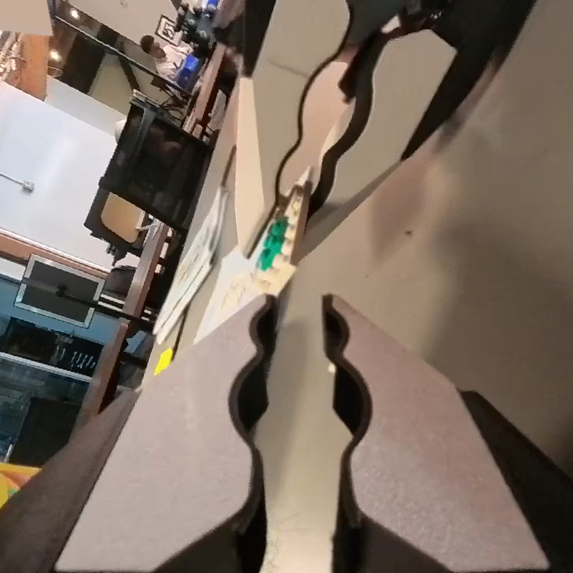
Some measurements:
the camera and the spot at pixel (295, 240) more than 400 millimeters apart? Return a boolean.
false
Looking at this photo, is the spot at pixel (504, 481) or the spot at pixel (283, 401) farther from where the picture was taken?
the spot at pixel (283, 401)
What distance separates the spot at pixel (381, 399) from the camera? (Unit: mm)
91 millimeters
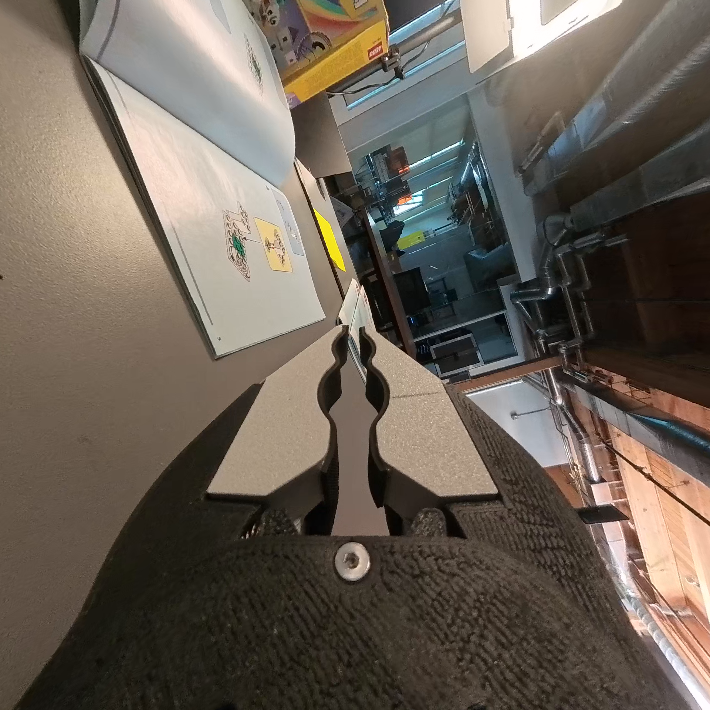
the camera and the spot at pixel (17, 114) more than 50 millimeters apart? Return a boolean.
true
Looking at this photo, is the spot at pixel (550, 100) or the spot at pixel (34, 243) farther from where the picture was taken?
the spot at pixel (550, 100)
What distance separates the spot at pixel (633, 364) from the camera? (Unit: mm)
3412 millimeters
